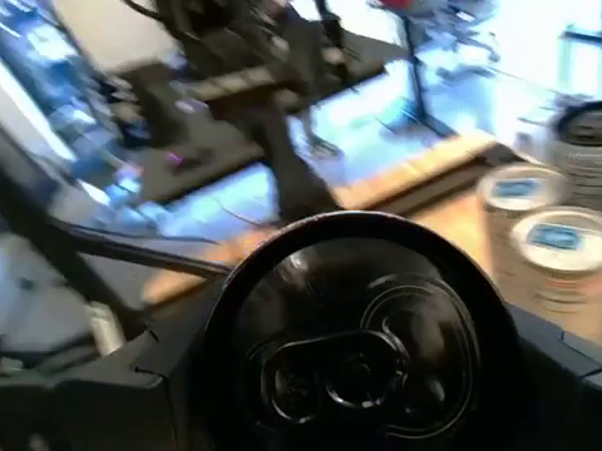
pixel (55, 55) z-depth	299.9cm
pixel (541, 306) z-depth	22.6cm
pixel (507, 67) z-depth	288.7cm
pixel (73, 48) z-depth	294.4cm
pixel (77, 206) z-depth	296.2cm
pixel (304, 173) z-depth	62.7cm
